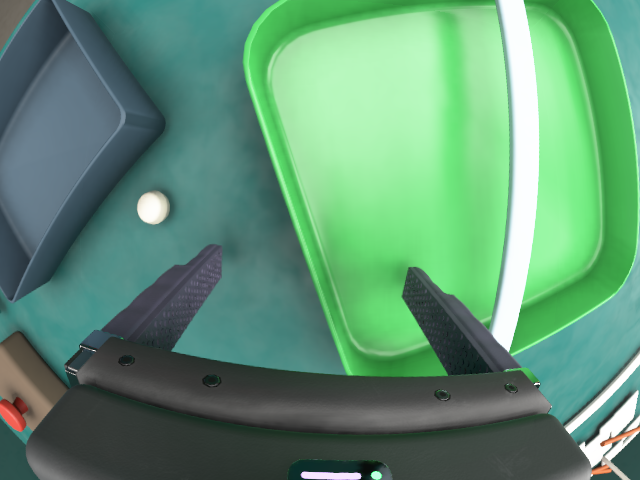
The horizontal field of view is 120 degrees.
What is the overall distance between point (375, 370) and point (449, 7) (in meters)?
0.295

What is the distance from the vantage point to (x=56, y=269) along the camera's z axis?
0.220 meters

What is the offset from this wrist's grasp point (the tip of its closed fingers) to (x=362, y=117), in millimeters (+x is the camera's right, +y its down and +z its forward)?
(33, -107, -10)

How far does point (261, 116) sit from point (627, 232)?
335 mm

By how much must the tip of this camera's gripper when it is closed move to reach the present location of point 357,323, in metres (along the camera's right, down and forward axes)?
(0.034, 0.045, 0.032)

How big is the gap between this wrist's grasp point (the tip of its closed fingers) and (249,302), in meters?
0.067

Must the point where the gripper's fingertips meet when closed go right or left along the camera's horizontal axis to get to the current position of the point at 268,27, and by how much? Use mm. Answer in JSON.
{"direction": "left", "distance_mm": 26}

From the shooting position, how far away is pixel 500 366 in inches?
3.79

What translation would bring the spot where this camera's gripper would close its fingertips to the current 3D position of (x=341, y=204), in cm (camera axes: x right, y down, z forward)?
(1.9, -4.7, 0.6)

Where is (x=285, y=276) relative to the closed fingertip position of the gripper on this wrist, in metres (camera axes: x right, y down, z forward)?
(-0.023, 0.006, 0.025)

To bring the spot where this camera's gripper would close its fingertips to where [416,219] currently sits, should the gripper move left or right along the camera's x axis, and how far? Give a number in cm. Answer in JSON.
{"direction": "right", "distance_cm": 7.5}

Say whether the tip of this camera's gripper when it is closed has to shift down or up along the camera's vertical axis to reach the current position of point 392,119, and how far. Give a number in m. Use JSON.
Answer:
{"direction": "up", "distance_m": 0.107}

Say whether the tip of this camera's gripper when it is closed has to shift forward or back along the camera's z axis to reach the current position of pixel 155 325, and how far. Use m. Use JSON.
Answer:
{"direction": "back", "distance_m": 0.104}

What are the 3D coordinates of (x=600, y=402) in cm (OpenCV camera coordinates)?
(46.3, 26.8, 29.8)

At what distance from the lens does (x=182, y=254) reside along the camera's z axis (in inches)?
8.85

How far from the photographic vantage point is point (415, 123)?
7.81 inches

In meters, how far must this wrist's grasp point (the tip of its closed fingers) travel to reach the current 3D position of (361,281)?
0.042

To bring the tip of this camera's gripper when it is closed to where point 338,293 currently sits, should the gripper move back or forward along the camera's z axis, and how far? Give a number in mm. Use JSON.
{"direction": "forward", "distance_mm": 24}

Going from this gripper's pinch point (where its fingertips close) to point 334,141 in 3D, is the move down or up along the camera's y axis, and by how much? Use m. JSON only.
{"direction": "up", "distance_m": 0.090}

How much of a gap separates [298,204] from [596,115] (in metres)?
0.292
